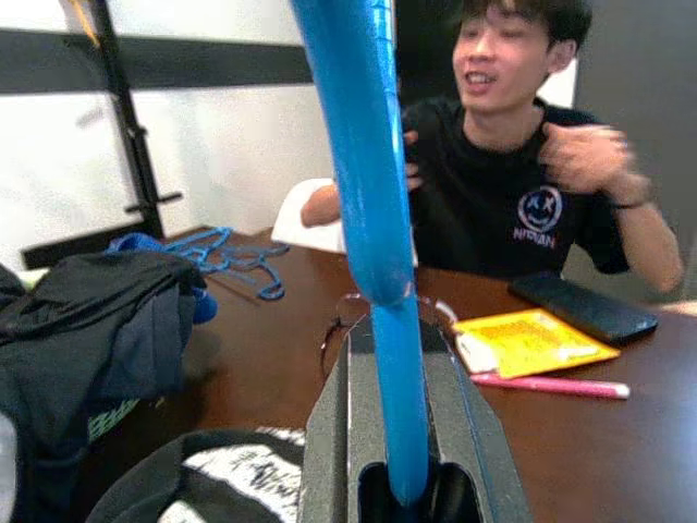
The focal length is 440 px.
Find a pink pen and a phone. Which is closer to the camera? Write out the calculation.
Pink pen: pixel (579, 387), depth ≈ 38.2 cm
Phone: pixel (613, 321), depth ≈ 46.5 cm
Compare the depths: 38.2 < 46.5
Closer to the camera: pink pen
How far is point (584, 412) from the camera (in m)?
0.36
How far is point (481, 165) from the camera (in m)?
0.76
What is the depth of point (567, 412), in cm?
36.3
